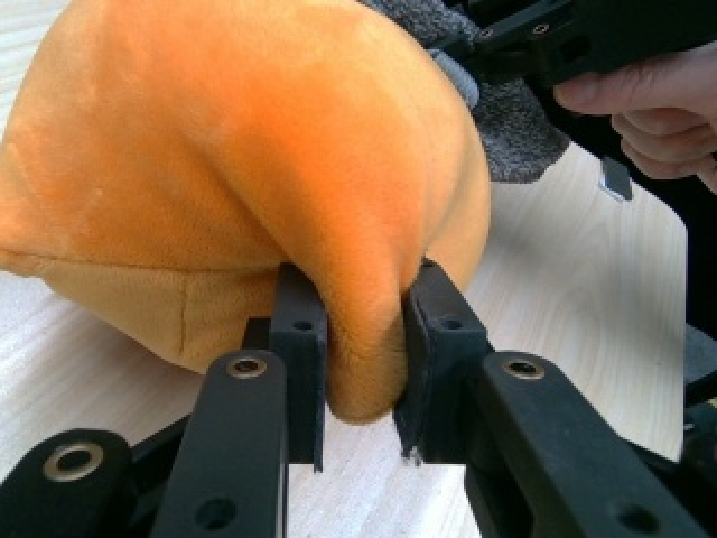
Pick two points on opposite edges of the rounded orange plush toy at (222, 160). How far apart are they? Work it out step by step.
True size ≈ 10.5 cm
Endpoints: (32, 62), (464, 286)
Apparent size = √((464 - 32)² + (286 - 62)²) = 487 px
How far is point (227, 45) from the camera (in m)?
0.078
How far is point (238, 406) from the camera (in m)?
0.063
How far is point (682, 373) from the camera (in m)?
0.251
